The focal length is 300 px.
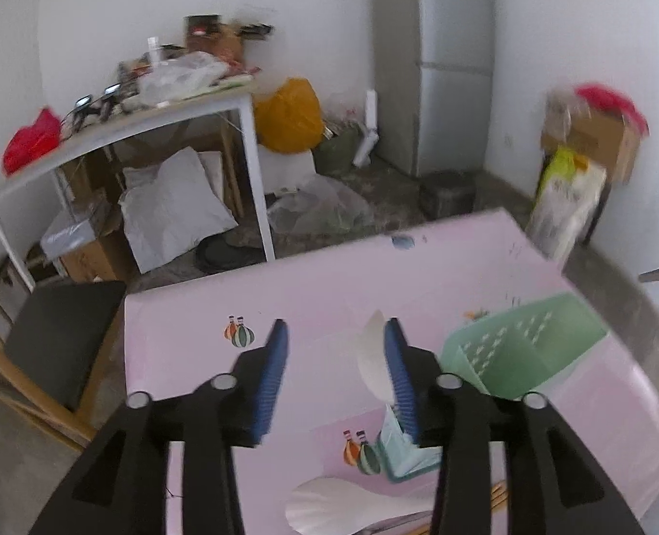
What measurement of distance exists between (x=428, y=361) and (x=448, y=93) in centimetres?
181.7

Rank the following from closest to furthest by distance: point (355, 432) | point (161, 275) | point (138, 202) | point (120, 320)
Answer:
point (355, 432), point (120, 320), point (138, 202), point (161, 275)

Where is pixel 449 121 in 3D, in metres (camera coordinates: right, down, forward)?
(0.727, -0.884, 1.539)

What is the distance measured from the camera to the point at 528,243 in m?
0.47

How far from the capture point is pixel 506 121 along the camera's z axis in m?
1.53

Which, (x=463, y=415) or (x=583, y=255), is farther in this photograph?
(x=583, y=255)

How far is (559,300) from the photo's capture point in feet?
0.63

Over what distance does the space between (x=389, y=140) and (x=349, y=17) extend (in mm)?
952

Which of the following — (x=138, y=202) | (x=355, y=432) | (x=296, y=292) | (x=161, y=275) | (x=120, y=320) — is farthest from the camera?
(x=161, y=275)

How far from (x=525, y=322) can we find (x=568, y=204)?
1.11 m

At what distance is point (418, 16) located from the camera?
109.7cm

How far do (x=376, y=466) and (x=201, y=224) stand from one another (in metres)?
1.33

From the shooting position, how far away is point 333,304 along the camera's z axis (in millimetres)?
393

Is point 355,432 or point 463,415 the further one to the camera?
point 355,432

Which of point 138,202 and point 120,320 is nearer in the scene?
point 120,320

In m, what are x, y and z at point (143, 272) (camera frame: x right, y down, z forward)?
(-0.872, 0.034, 1.194)

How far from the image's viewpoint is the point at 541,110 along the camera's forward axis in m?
1.06

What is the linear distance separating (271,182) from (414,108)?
935 mm

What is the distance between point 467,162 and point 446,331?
1826mm

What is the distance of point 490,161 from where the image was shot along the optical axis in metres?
1.81

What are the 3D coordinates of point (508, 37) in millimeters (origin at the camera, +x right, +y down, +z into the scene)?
(1117, -1428, 1161)

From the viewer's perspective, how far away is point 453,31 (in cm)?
116.5

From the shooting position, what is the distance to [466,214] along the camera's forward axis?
1372mm
